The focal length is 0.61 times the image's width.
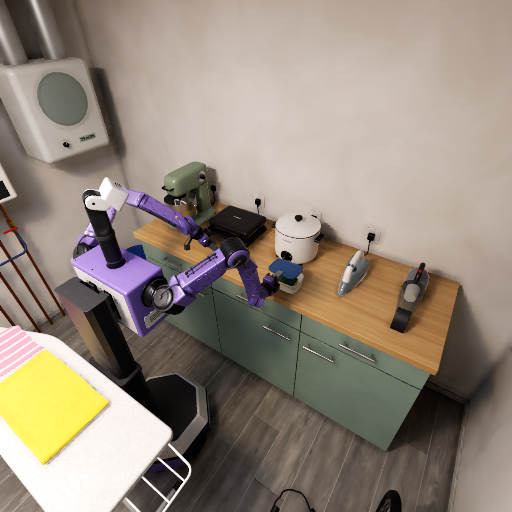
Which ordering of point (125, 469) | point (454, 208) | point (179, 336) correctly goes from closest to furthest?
point (125, 469) < point (454, 208) < point (179, 336)

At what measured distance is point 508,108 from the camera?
1188 mm

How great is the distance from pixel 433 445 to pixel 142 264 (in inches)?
76.13

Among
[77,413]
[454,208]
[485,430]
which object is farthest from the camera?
[485,430]

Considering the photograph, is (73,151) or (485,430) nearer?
(485,430)

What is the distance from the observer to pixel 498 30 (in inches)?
43.16

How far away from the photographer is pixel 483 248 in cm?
149.7

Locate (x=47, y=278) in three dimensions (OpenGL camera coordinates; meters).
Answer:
(-1.672, -0.180, -2.567)

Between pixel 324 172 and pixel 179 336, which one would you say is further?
pixel 179 336

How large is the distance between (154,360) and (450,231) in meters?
2.07

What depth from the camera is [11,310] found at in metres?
2.42

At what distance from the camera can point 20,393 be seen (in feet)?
4.00

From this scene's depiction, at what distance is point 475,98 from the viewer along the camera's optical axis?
1226 millimetres

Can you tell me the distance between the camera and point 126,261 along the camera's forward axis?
1.22m

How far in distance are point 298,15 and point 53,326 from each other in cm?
275.0

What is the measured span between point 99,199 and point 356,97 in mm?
1184

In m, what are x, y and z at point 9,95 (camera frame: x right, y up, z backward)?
(-1.414, 0.921, -1.836)

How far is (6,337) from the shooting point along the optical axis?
145.3cm

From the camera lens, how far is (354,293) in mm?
1598

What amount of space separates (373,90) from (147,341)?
222.5 cm

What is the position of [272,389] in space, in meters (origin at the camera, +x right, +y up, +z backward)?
(0.111, -0.901, -2.159)

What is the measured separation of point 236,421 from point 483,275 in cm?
161.0
